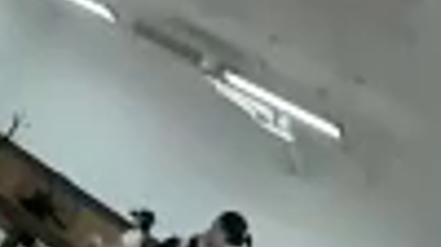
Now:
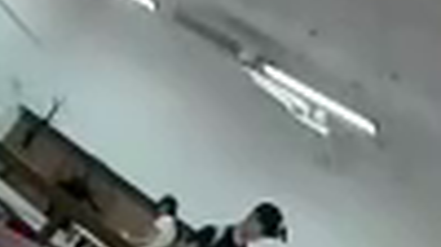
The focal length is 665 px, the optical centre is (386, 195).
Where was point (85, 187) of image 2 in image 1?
[49, 203]
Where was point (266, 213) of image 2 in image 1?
[231, 222]
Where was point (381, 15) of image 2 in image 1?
[342, 18]
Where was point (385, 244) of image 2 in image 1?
out of view
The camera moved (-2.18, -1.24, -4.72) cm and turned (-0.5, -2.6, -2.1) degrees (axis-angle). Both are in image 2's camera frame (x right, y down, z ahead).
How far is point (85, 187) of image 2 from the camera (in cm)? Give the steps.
In image 1: (49, 203)
Lens distortion: too large to triangulate
Depth: about 545.0 cm
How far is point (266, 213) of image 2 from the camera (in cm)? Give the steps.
In image 1: (231, 222)
Lens distortion: small
With the camera's turn undone = (231, 222) rotated by (0.5, 2.6, 2.1) degrees = (262, 211)
Disparity in x = 262 - 266 = -4 px, too small to triangulate
Depth: about 358.7 cm
